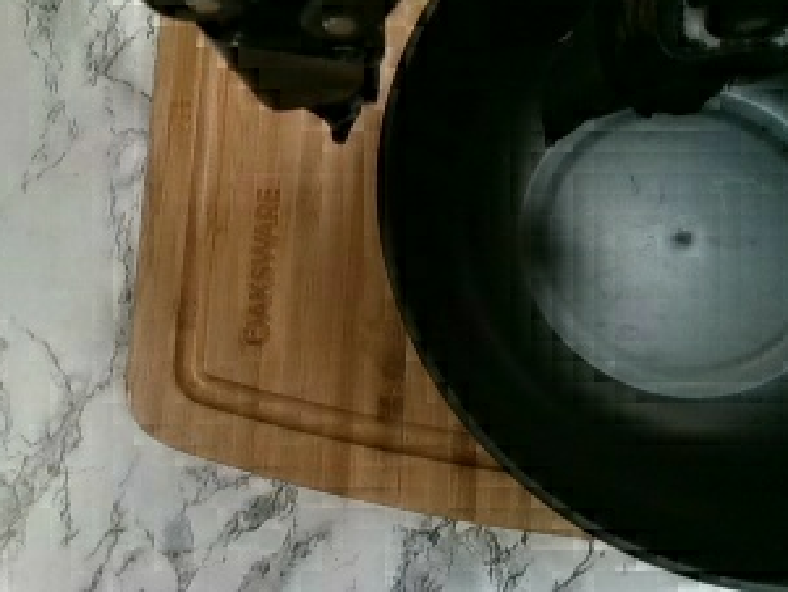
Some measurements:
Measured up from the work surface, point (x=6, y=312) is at 0 inches.
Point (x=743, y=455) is 1 inch above the work surface.
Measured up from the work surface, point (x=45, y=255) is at 0 inches.
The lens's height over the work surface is 10 inches.
